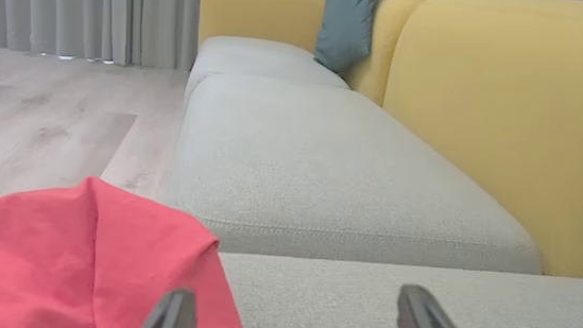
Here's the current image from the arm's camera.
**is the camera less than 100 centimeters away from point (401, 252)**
Yes.

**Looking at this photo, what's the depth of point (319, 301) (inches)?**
The camera is 16.5 inches from point (319, 301).

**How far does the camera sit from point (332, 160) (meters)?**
Roughly 0.856 meters.

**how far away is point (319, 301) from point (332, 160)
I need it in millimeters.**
roughly 455 millimeters

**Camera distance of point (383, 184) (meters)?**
I'd say 0.793 meters.

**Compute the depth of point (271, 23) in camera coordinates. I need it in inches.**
Point (271, 23) sits about 113.8 inches away.

